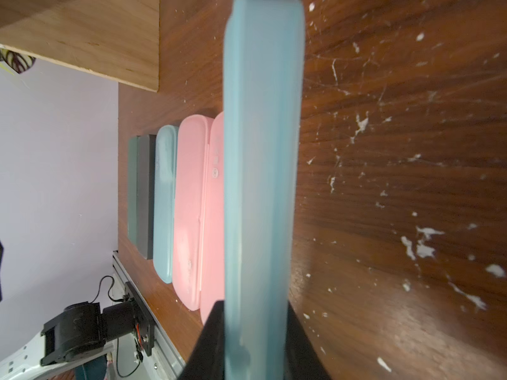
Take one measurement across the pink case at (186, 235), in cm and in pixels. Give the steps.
Actual span ≈ 21.9 cm
Opposite edges: (182, 302), (196, 114)
Span in the image = sqrt((196 - 182)^2 + (302 - 114)^2) = 189 px
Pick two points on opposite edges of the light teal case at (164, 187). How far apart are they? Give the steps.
Actual span ≈ 21.9 cm
Opposite edges: (161, 278), (167, 125)
Span in the image = sqrt((167 - 161)^2 + (278 - 125)^2) = 153 px
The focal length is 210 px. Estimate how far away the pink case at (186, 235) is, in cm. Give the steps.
Distance = focal length * actual span / span in the image = 210 * 21.9 / 189 = 24.3 cm
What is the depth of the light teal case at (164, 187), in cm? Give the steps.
Distance = focal length * actual span / span in the image = 210 * 21.9 / 153 = 30.1 cm
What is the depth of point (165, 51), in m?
0.354
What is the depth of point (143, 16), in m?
0.364
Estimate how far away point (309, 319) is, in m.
0.155
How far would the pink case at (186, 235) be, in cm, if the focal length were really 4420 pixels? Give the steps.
Distance = focal length * actual span / span in the image = 4420 * 21.9 / 189 = 512.2 cm
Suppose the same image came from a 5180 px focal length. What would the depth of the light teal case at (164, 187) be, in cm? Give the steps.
Distance = focal length * actual span / span in the image = 5180 * 21.9 / 153 = 741.5 cm
